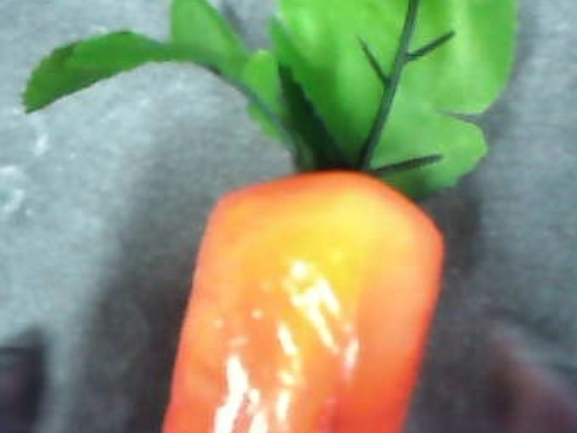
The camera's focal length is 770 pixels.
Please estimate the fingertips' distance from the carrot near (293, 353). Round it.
3 centimetres.
